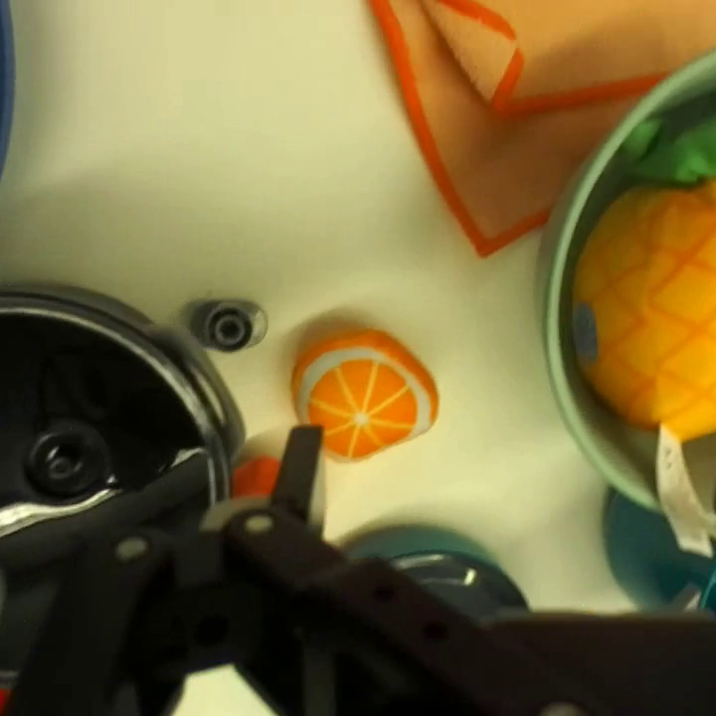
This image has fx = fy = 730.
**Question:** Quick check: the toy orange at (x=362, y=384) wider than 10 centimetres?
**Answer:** No

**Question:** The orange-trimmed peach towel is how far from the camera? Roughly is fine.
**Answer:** 30 centimetres

